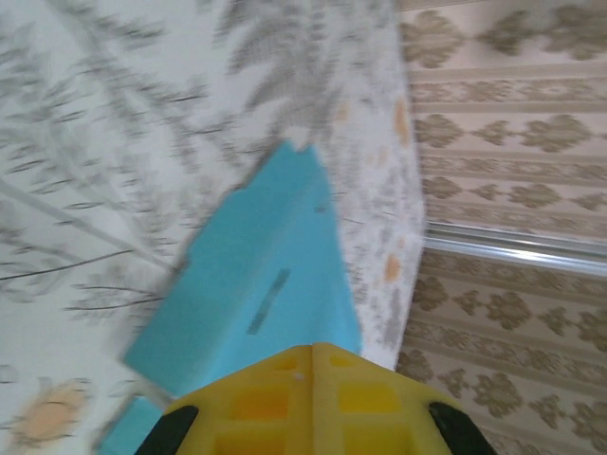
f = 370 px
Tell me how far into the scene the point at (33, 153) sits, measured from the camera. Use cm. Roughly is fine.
The camera is 9 centimetres from the point at (33, 153).
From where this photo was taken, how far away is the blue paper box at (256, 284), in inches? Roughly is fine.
I'd estimate 6 inches.
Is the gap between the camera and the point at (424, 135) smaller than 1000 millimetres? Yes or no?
yes
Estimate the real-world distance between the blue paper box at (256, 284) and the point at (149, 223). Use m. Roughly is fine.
Roughly 0.05 metres.
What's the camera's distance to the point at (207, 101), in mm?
Somewhere near 141 millimetres.
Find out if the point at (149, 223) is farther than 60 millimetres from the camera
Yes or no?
yes
